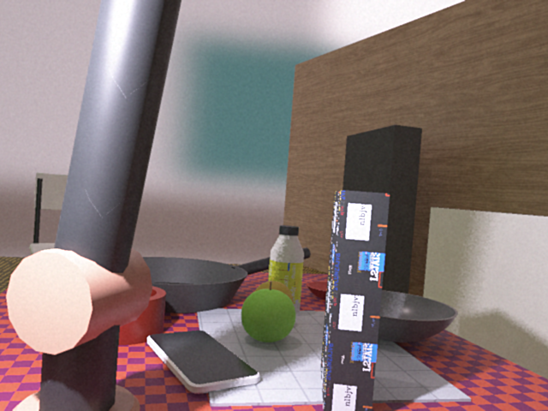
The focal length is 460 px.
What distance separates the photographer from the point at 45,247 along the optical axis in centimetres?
241.3

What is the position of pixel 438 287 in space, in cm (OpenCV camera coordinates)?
(39.9, 19.8, 110.5)

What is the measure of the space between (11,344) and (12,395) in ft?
0.416

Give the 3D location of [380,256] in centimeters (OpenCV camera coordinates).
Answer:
(8.6, 4.1, 36.9)

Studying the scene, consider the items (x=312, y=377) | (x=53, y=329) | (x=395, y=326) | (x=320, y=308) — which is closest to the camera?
(x=53, y=329)

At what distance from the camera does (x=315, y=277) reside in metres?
1.013

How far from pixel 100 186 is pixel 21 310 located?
3.37 inches

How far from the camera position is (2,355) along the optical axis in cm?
44.8

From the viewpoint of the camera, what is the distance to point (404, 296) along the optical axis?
68.7 cm

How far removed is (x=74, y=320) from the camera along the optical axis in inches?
10.05

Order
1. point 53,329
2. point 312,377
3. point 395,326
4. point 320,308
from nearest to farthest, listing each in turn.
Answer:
point 53,329 → point 312,377 → point 395,326 → point 320,308

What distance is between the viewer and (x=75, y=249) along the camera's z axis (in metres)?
0.267

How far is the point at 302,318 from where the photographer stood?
662 millimetres

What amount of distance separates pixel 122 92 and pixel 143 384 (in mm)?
271

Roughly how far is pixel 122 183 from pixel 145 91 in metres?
0.056

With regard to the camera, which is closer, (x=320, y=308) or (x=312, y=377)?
(x=312, y=377)

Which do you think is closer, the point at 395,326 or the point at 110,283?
the point at 110,283

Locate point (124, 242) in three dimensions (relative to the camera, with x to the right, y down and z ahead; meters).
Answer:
(-0.092, 0.023, 0.281)

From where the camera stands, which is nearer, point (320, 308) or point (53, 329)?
point (53, 329)

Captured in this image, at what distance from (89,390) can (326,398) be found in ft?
0.622

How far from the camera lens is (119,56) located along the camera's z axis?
10.19 inches

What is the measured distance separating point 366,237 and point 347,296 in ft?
0.166

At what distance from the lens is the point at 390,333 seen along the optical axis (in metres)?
0.554
